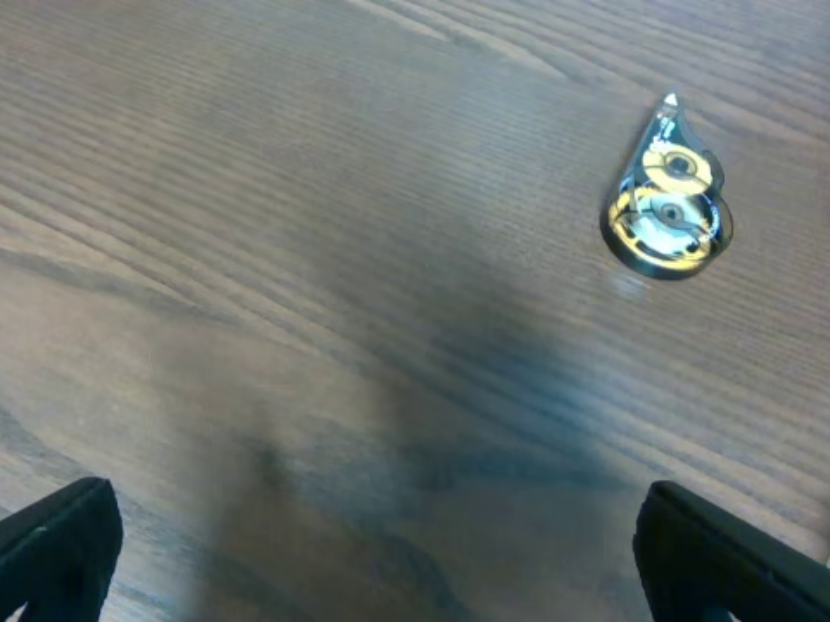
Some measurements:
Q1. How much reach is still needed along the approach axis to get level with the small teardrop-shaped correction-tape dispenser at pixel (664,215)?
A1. About 0.142 meters.

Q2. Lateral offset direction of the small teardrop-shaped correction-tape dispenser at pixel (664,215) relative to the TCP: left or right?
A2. Right.

